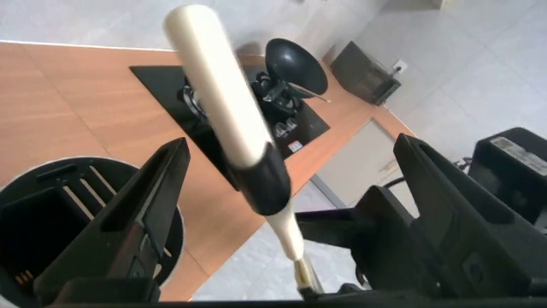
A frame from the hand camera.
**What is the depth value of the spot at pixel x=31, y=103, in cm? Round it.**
Looks like 45 cm.

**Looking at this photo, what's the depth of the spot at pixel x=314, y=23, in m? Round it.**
Close to 1.41 m.

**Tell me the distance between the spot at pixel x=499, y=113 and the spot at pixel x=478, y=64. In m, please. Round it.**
It's about 0.32 m.

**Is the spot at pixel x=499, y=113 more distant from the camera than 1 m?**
yes

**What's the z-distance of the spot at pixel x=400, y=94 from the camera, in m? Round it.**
About 1.88 m from the camera.

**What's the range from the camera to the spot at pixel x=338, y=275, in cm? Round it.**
I'd estimate 185 cm.

